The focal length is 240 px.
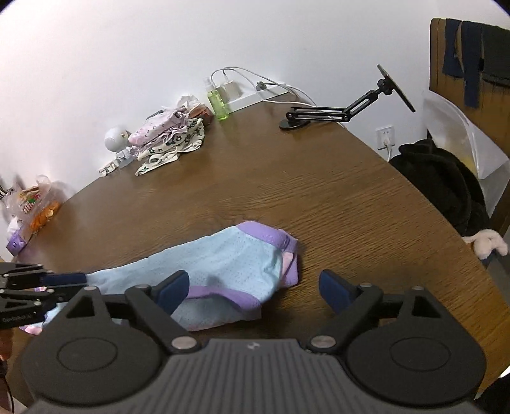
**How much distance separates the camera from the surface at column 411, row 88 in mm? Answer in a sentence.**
That's 647 mm.

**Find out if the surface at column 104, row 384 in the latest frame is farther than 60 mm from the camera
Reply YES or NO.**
NO

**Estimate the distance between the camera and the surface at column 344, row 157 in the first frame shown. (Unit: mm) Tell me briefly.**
285 mm.

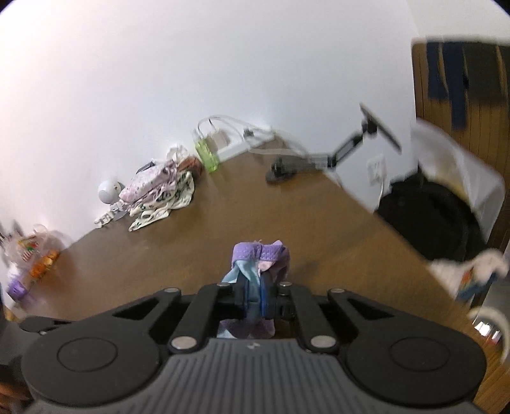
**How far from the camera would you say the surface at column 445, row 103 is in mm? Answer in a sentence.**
The camera is 394 mm from the surface at column 445, row 103.

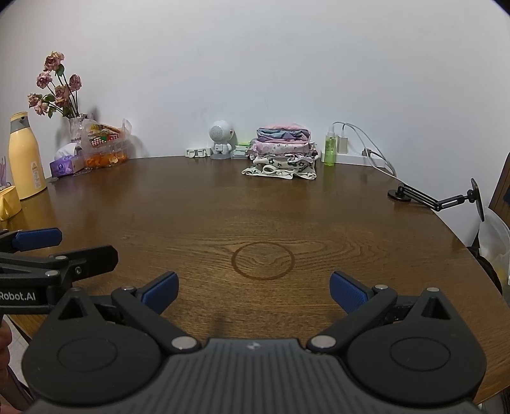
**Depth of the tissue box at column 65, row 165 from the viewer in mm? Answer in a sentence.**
Its depth is about 746 mm.

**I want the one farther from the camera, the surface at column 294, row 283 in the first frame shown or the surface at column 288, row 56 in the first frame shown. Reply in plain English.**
Looks like the surface at column 288, row 56 in the first frame shown.

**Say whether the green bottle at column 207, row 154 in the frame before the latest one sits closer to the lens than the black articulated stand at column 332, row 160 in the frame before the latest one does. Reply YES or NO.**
NO

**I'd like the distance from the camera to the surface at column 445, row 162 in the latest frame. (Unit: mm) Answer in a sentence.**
It's roughly 677 mm from the lens.

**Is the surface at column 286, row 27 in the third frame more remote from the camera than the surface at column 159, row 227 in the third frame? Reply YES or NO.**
YES

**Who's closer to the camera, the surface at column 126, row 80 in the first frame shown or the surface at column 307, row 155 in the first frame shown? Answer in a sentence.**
It's the surface at column 307, row 155 in the first frame shown.

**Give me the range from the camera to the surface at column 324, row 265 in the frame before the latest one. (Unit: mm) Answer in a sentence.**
The depth is 226 mm.

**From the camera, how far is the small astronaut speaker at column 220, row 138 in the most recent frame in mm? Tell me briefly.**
Around 764 mm.

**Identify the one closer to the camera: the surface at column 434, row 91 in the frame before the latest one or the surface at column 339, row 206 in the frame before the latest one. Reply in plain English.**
The surface at column 339, row 206 in the frame before the latest one, it seems.

